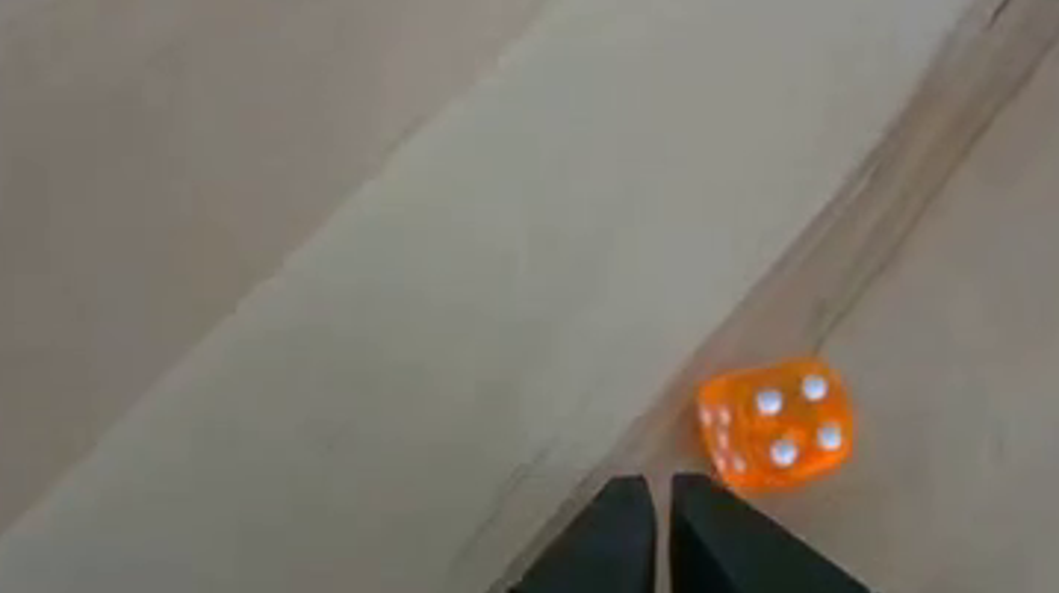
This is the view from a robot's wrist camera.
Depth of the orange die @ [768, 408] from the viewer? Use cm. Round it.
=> Approx. 11 centimeters.
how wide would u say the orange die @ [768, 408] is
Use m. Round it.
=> Approx. 0.02 meters.
